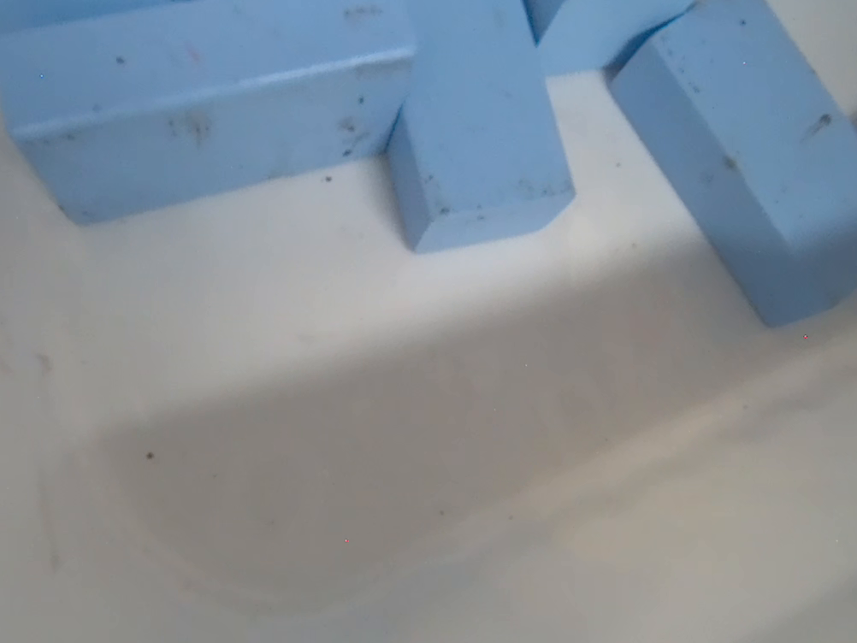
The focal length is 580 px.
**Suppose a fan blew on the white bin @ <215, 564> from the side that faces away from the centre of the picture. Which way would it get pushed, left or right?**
right

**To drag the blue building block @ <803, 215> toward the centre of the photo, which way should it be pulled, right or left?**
left

